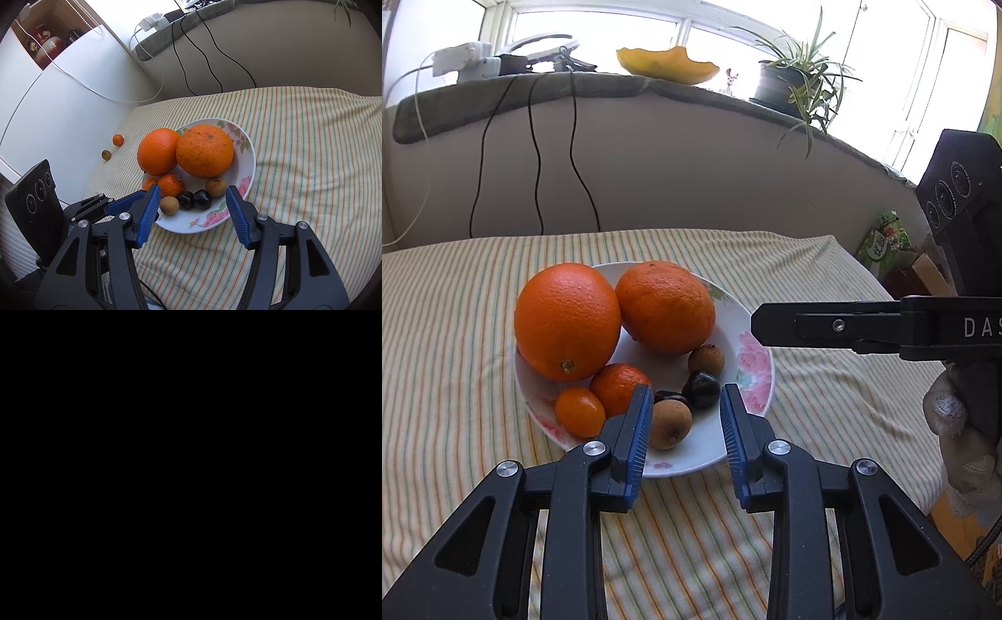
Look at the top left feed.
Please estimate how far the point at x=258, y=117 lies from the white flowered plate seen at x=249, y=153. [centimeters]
9.4 centimeters

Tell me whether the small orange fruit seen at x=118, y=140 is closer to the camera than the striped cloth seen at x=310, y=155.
no

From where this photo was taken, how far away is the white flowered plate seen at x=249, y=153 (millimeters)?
168 millimeters

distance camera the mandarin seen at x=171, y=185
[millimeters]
194 millimeters

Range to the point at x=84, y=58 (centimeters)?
34.6 centimeters

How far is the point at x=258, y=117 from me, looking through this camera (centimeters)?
22.7 centimeters

